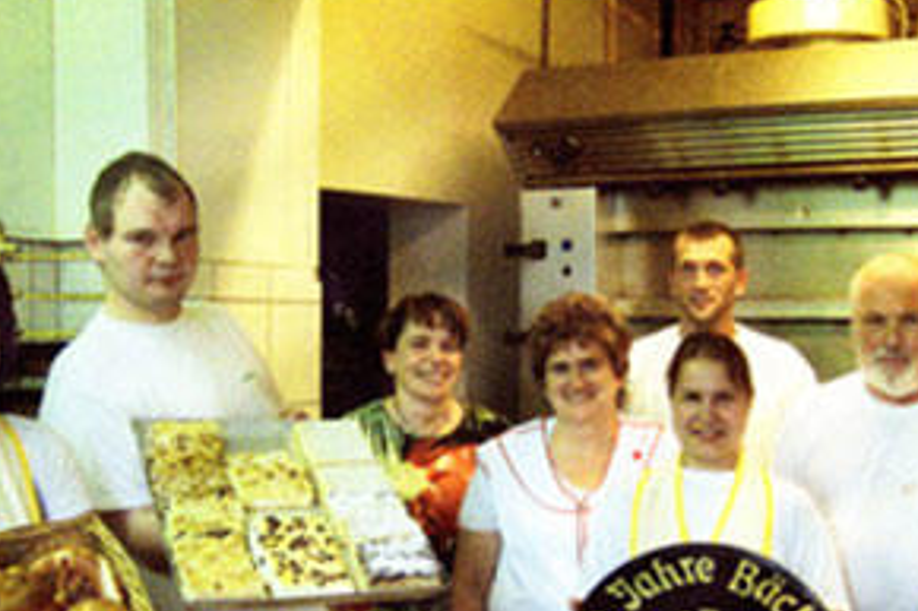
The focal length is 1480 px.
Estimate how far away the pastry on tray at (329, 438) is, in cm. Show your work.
Edges: (295, 443), (369, 438)
Real size ≈ 12.5 cm
Apparent size = √((369 - 295)² + (443 - 438)²) = 74 px
Depth = focal length × real size / apparent size = 1480 × 12.5 / 74 = 250.0 cm
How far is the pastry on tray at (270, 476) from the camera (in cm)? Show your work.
Edges: (227, 478), (311, 478)
Real size ≈ 13.4 cm
Apparent size = 311 - 227 = 84 px
Depth = focal length × real size / apparent size = 1480 × 13.4 / 84 = 236.1 cm
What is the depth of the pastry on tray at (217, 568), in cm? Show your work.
Edges: (174, 577), (262, 578)
Real size ≈ 12.7 cm
Apparent size = √((262 - 174)² + (578 - 577)²) = 88 px
Depth = focal length × real size / apparent size = 1480 × 12.7 / 88 = 213.6 cm
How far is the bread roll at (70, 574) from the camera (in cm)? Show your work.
Edges: (29, 570), (113, 570)
Real size ≈ 11.8 cm
Apparent size = 113 - 29 = 84 px
Depth = focal length × real size / apparent size = 1480 × 11.8 / 84 = 207.9 cm
